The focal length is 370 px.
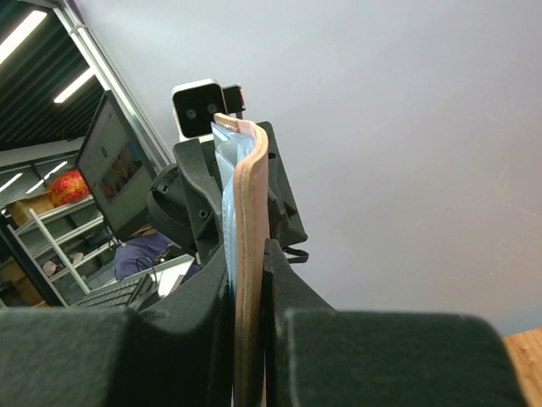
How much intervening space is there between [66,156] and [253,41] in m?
4.84

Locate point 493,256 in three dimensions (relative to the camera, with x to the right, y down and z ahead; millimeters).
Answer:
(379, 90, 619)

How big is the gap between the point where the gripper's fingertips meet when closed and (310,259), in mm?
577

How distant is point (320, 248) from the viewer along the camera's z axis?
0.70 metres

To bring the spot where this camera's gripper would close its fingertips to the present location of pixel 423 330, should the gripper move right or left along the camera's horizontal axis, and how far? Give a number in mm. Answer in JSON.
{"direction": "right", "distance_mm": 21}

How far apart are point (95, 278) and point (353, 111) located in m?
4.29

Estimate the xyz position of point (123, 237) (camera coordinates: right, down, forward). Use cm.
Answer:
(-31.4, 7.3, 77.1)

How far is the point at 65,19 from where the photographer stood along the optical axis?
672 mm

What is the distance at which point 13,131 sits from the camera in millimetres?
3865

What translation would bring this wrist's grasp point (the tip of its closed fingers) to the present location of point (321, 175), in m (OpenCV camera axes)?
(0.098, -0.070, 0.510)

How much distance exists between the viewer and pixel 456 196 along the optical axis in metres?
0.61

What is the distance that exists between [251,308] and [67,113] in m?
4.91

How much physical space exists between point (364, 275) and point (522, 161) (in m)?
0.32

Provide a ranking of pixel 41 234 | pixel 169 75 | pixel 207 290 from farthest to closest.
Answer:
pixel 41 234, pixel 169 75, pixel 207 290

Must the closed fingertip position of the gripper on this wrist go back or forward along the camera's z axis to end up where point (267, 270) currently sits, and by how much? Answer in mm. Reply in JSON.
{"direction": "back", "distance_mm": 43}

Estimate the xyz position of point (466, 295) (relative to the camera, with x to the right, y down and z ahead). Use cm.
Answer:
(34.9, 16.4, 65.1)

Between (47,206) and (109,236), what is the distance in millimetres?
762

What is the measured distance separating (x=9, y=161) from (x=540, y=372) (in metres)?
4.95

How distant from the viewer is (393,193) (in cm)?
63.6

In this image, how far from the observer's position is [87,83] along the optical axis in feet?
12.82

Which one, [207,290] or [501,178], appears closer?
[207,290]

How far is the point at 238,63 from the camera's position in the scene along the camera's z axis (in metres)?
0.64

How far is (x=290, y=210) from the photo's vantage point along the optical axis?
26.0 cm

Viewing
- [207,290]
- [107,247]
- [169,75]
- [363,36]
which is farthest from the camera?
[107,247]

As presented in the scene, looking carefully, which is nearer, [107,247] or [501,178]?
[501,178]

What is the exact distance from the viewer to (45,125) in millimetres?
4171
